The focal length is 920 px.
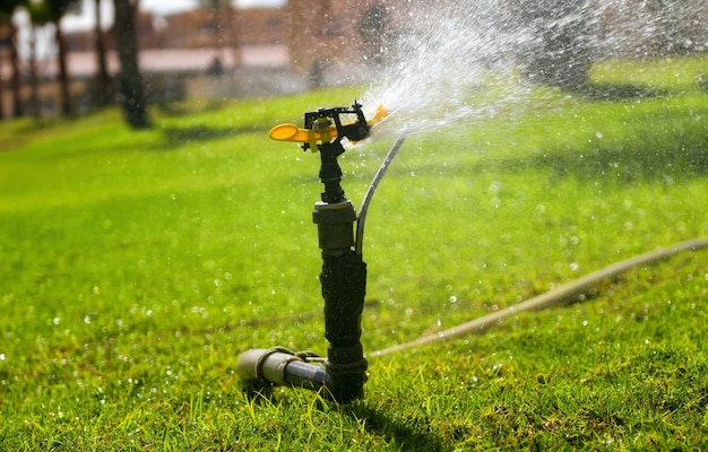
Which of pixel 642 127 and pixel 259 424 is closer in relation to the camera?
pixel 259 424

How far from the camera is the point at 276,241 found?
21.7ft

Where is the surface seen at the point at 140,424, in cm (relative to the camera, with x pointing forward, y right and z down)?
(306, -71, 66)

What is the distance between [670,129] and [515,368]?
5.18 m

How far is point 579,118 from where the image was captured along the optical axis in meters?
8.75

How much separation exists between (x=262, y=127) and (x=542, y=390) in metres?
12.7

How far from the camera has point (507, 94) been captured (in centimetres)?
459

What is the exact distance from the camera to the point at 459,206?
275 inches

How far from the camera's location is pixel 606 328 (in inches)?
152

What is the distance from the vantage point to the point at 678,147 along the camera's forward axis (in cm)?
795

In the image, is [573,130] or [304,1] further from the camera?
[304,1]

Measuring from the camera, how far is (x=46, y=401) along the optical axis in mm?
3598

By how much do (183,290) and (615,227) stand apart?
277 centimetres

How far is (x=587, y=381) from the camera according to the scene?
10.4ft

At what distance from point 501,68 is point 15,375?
8.29 feet

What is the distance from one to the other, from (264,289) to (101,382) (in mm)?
1617

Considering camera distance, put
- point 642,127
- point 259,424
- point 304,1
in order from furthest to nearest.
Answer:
point 304,1
point 642,127
point 259,424

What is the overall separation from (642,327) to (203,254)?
3.56 m

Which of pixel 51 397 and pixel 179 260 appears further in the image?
pixel 179 260

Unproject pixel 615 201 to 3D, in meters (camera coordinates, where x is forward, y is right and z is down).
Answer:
(6.68, 1.90, -0.18)

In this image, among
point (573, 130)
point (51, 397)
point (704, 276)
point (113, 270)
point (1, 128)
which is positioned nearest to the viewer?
point (51, 397)

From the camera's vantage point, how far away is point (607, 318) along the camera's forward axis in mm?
4031

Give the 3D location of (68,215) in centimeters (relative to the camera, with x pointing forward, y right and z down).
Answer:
(978, -303, -11)
